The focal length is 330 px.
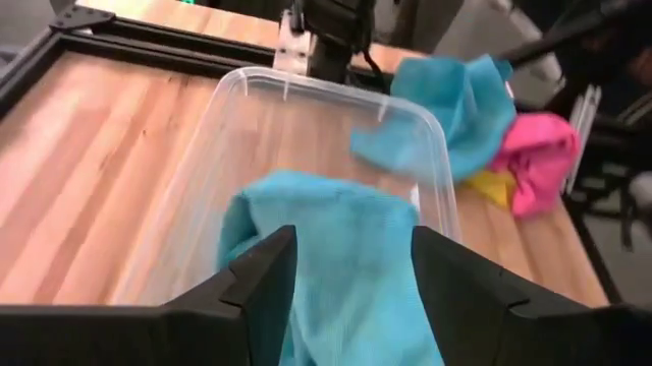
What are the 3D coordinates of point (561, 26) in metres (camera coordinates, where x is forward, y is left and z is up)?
(0.440, -0.315, 0.215)

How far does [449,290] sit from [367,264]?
15.1cm

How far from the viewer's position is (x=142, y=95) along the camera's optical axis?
43.0cm

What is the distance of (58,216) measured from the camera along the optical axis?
1.040ft

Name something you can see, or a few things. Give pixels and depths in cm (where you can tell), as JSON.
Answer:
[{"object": "wider clear tub", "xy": [305, 86]}, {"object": "cyan towel", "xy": [346, 253], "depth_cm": 22.9}]

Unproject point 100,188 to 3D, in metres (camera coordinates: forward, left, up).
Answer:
(0.342, 0.238, -0.003)

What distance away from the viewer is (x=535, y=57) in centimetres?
44.7

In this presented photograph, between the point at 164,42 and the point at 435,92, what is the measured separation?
0.405 metres

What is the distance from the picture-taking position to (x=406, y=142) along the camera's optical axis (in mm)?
320

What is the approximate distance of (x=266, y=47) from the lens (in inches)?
20.47

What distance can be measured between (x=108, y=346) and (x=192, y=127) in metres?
0.419

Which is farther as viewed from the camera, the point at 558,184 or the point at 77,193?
the point at 558,184

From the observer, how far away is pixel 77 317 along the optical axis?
0.034 m

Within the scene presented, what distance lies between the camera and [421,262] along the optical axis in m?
0.097

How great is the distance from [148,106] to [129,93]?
3.5 cm

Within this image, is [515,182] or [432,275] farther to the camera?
[515,182]

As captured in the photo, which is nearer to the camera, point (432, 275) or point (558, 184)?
point (432, 275)

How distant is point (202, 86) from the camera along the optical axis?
0.464 meters
